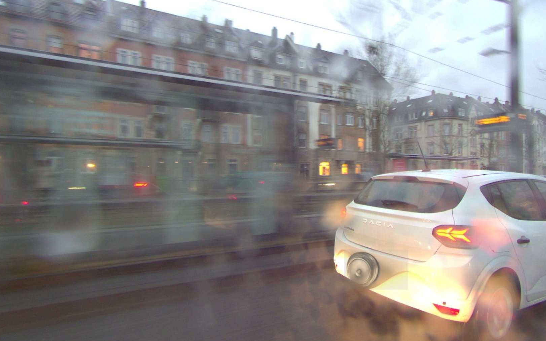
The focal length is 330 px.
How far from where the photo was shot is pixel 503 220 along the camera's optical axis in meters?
2.97

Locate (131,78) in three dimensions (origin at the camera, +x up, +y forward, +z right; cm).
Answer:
(116, 435, -185)

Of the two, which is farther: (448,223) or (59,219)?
(59,219)

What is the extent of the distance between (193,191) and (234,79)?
181 cm

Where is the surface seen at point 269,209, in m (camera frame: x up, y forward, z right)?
(-0.67, 6.03, -0.06)

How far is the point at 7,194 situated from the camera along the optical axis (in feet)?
42.5

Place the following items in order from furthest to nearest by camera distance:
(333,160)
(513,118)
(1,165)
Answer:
(333,160) > (1,165) > (513,118)

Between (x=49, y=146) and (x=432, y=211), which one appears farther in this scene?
(x=49, y=146)

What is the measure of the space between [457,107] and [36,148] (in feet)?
234

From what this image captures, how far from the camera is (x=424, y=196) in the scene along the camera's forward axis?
2706 millimetres

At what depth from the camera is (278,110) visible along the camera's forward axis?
6.05 metres

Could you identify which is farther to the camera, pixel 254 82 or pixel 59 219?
pixel 254 82

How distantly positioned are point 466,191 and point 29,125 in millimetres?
36402

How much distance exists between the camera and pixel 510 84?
31.8ft

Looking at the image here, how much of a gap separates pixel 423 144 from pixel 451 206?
68406 mm

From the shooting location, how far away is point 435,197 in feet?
8.91

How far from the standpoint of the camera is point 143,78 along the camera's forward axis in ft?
14.1

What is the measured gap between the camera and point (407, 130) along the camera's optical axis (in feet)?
223

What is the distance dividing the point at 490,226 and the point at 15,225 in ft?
34.4

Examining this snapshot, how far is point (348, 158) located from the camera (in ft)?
161

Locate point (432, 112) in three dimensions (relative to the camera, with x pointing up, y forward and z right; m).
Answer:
(10.77, 62.96, 30.54)

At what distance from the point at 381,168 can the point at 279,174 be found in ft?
9.03

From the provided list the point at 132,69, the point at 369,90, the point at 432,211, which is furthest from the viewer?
the point at 369,90
